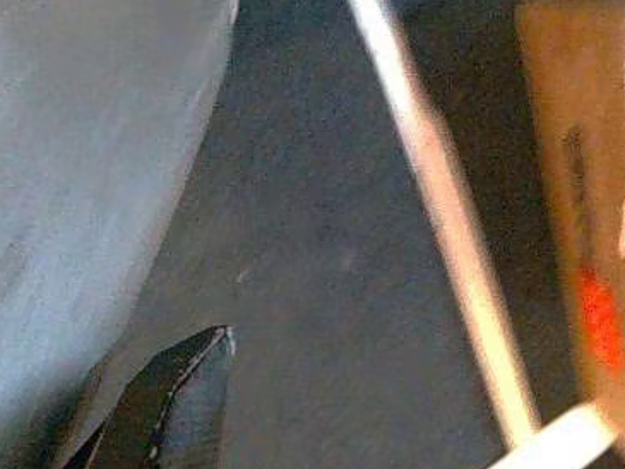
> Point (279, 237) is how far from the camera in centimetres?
Approx. 57.7 cm
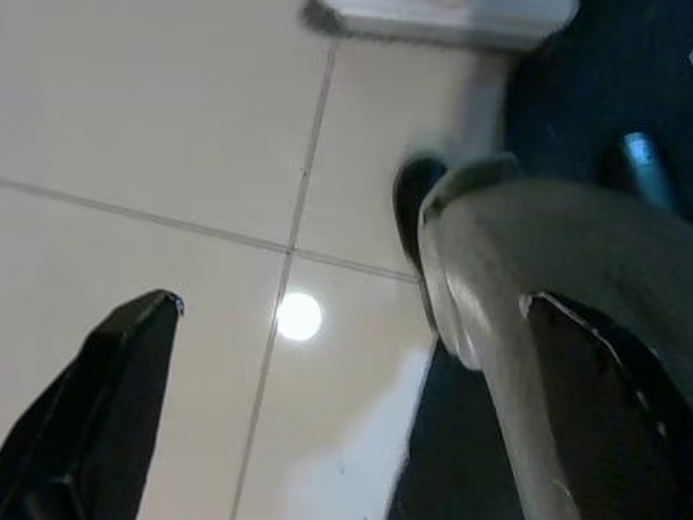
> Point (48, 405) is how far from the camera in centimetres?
Approx. 7.5 cm
